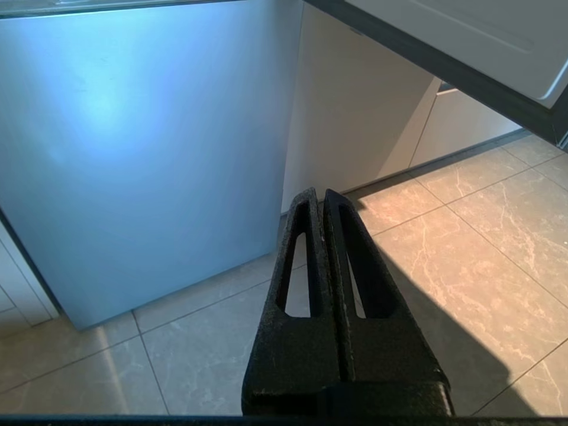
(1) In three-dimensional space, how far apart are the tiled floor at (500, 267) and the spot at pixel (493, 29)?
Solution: The distance is about 108.9 cm.
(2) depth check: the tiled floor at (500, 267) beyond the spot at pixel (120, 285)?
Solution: yes
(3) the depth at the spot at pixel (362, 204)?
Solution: That's 144.6 cm.
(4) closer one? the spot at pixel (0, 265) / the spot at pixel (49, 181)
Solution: The spot at pixel (49, 181) sits closer.
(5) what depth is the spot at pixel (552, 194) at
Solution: It's 156.0 cm away.
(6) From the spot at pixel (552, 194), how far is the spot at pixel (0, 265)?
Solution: Looks like 187.9 cm.
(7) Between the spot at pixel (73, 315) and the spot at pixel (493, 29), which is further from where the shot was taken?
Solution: The spot at pixel (73, 315) is more distant.
